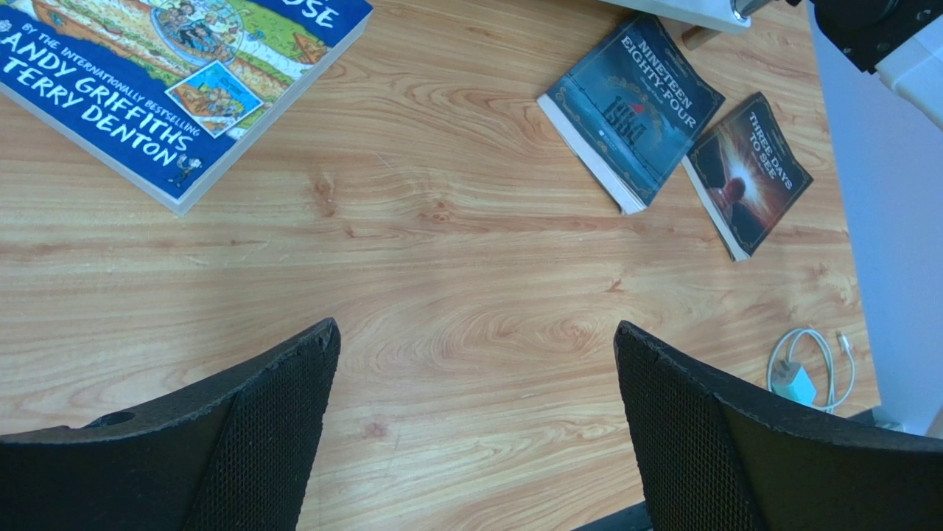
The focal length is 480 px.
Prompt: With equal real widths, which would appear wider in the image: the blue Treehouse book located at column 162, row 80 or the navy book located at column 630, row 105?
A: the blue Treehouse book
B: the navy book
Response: A

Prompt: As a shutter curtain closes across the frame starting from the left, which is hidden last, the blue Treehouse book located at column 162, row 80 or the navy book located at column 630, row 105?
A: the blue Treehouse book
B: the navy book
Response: B

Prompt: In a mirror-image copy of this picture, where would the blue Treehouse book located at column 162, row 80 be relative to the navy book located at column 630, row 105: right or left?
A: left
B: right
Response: B

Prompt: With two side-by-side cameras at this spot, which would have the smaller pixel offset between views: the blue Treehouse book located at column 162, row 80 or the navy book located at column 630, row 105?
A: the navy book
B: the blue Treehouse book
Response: A

